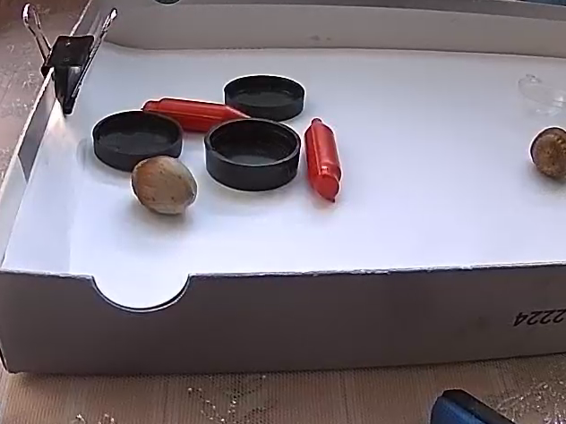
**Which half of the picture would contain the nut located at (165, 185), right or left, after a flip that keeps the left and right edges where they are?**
left

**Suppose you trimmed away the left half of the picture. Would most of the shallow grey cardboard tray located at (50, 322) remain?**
no

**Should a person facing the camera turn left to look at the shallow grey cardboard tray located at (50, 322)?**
no

